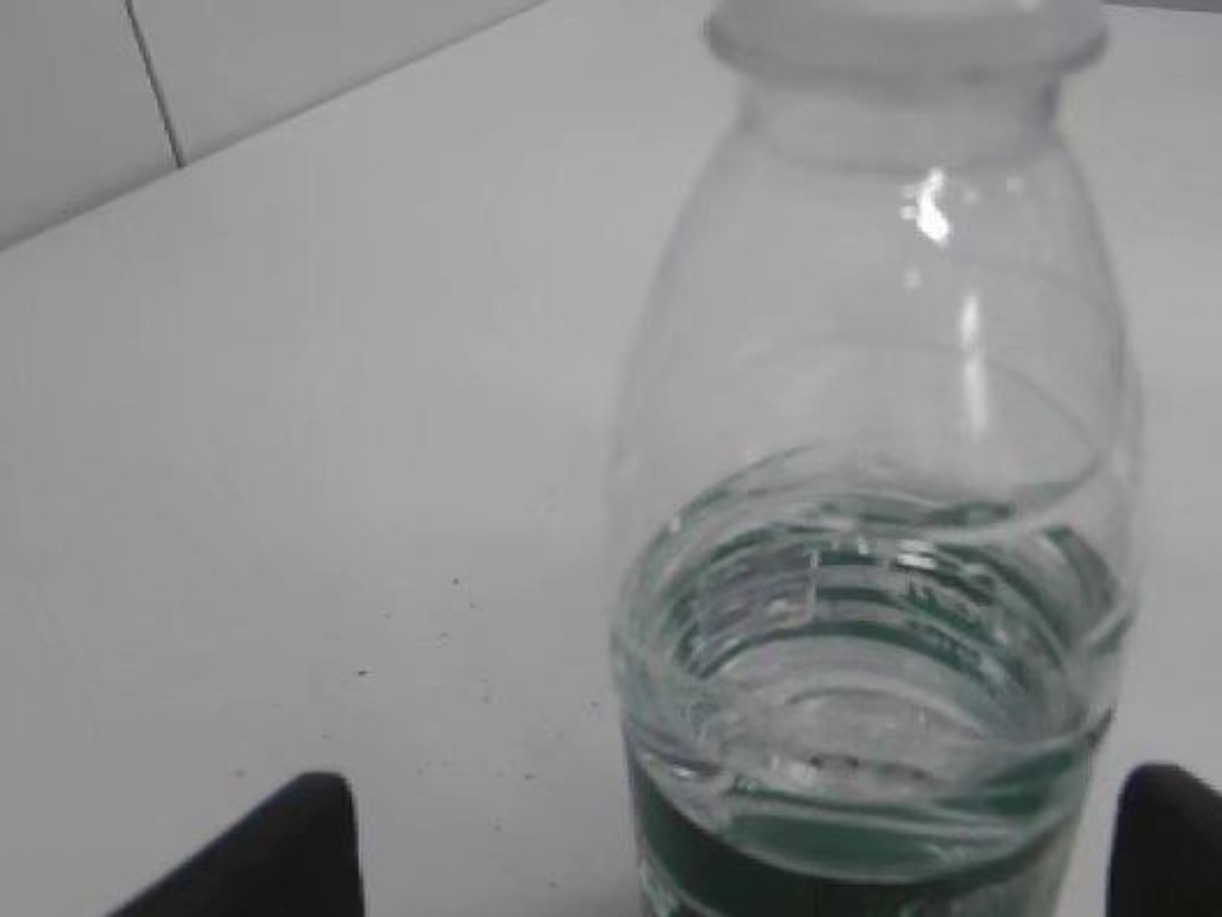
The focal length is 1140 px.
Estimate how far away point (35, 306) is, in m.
0.403
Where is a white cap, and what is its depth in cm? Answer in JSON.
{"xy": [1068, 35], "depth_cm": 57.5}
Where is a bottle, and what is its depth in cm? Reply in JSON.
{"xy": [857, 901], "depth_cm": 12.6}
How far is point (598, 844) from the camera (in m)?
0.218
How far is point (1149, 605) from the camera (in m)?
0.265
